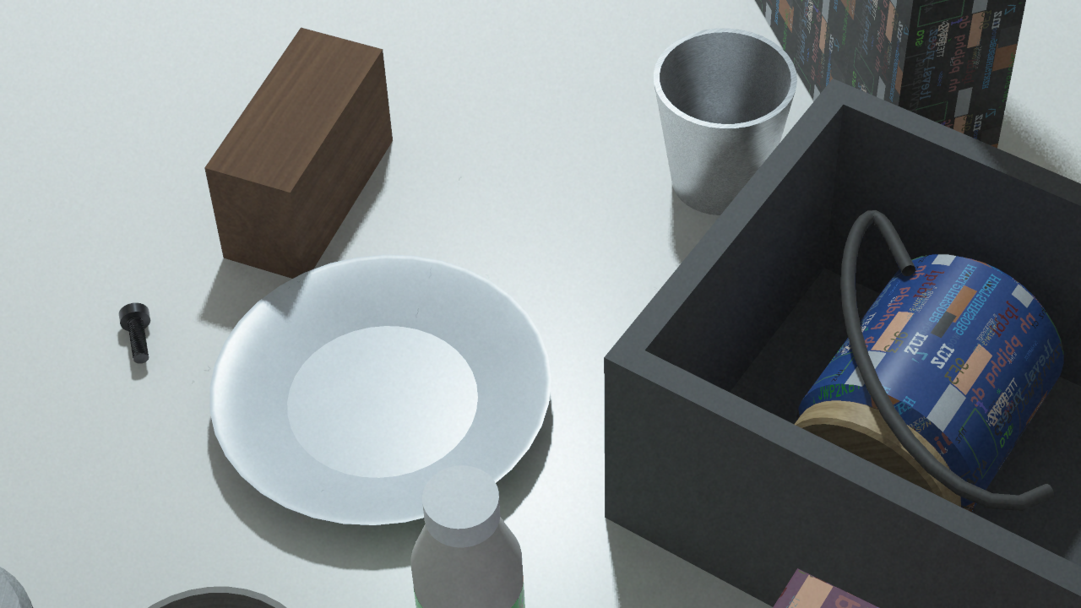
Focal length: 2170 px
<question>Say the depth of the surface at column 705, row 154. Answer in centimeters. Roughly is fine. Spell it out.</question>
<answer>One hundred nine centimetres.</answer>
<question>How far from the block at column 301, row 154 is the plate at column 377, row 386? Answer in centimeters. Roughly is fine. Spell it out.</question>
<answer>Twelve centimetres.</answer>
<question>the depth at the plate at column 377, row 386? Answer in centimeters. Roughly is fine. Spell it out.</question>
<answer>One hundred six centimetres.</answer>
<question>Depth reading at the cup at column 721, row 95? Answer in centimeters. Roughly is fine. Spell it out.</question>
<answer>One hundred fourteen centimetres.</answer>
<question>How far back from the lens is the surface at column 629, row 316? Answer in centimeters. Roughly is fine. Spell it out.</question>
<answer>One hundred nine centimetres.</answer>
